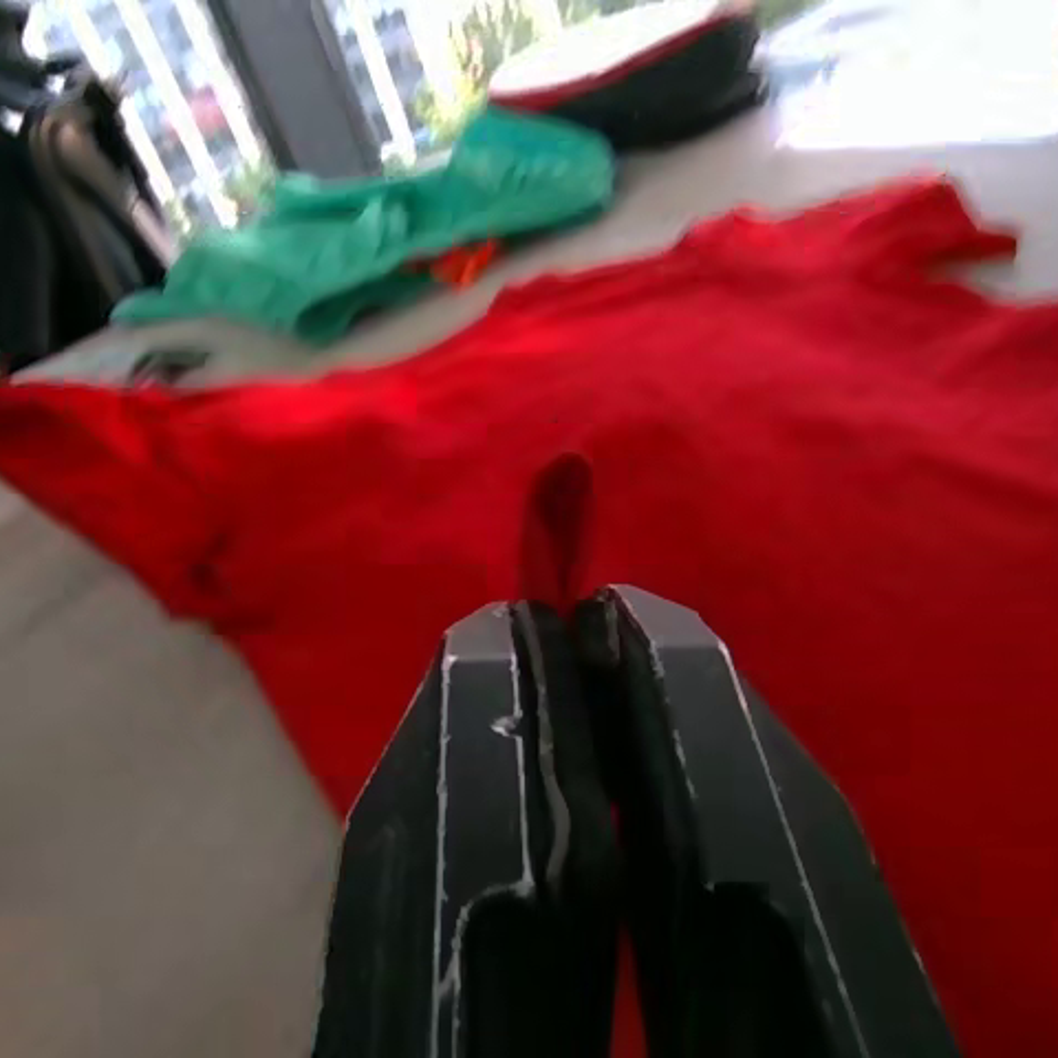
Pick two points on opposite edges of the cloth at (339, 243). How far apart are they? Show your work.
Real size ≈ 32.4 cm
Edge pixels: (185, 317), (580, 130)
Size in the image = √((580 − 185)² + (317 − 130)²) = 437 px
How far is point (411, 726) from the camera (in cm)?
6.8
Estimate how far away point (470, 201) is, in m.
0.542
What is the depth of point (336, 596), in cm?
25.1
